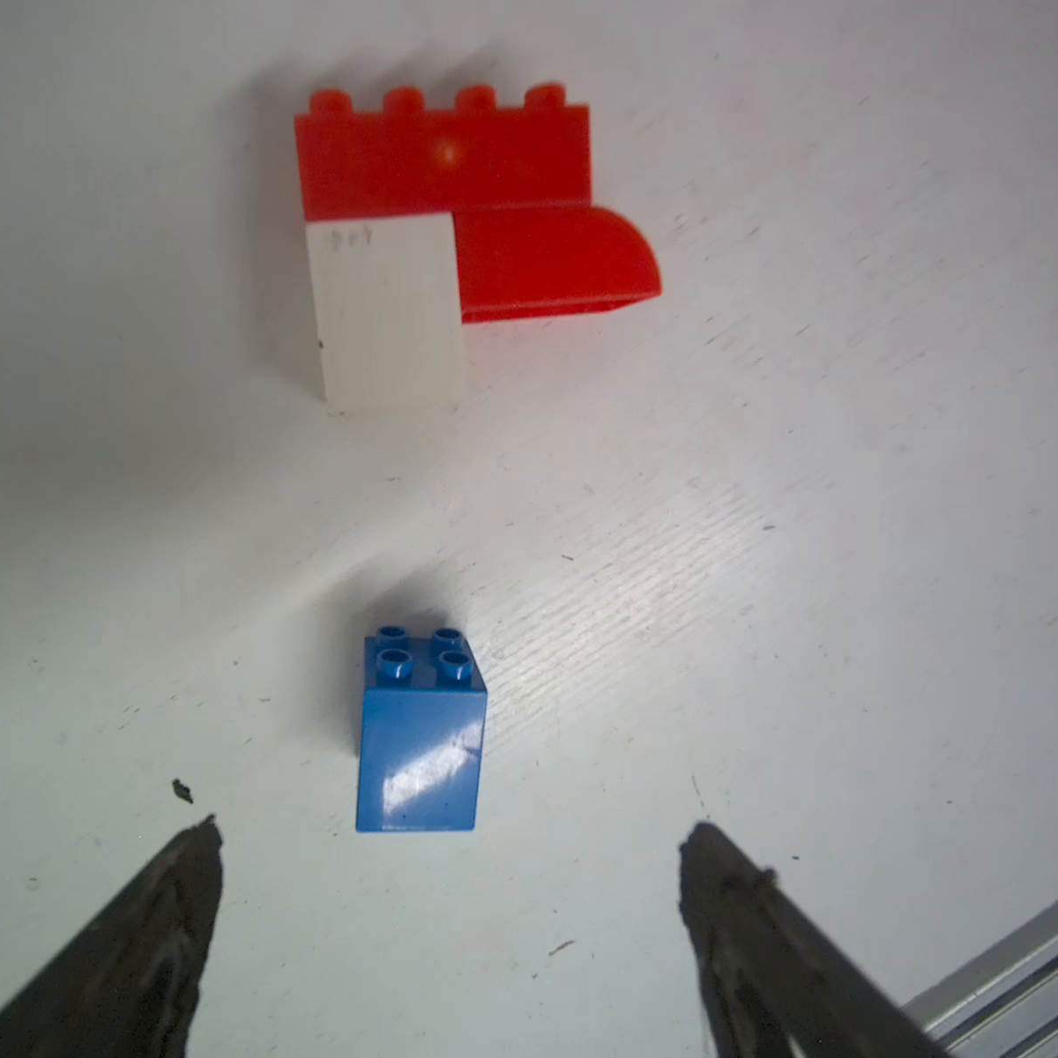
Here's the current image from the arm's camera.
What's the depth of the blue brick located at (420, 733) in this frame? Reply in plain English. 14.9 cm or so.
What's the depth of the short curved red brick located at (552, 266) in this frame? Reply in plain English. 13.5 cm or so.
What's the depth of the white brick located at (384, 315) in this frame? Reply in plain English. 13.2 cm or so.
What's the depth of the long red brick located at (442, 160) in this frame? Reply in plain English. 12.8 cm or so.
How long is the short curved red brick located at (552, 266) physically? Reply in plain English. Around 4.5 cm long.
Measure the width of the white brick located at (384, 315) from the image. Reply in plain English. 3.2 cm wide.
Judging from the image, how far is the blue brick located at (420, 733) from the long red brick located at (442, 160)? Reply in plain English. Best guess: 12.5 cm.
